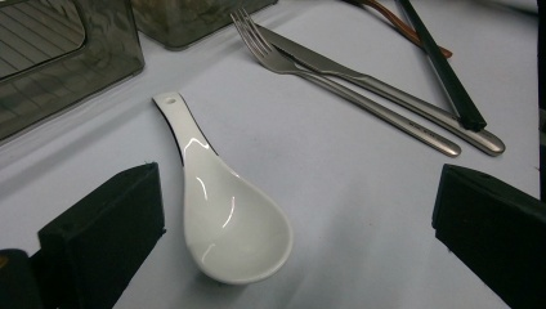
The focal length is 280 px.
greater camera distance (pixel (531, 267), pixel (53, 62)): Pixel (53, 62).
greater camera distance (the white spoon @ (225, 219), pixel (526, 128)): Pixel (526, 128).
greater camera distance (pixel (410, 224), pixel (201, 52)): Pixel (201, 52).
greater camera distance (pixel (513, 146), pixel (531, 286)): Pixel (513, 146).
